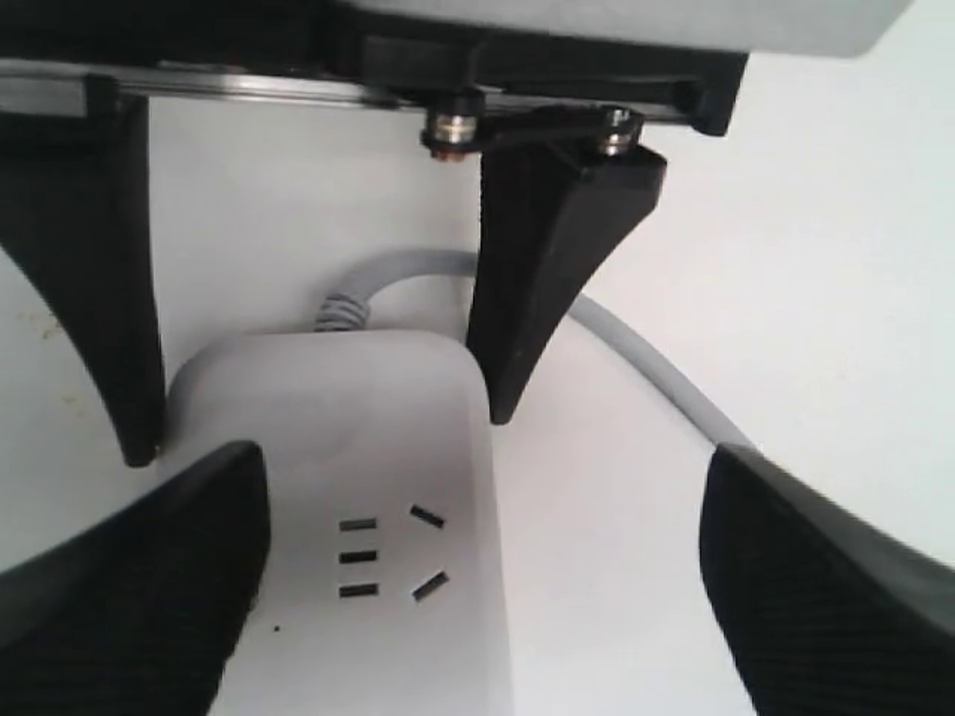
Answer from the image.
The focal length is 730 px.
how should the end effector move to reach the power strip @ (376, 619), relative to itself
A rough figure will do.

21 millimetres left, 31 millimetres down, 16 millimetres forward.

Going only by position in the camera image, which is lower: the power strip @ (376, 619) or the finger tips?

The power strip @ (376, 619).

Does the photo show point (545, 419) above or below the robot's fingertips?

Above.

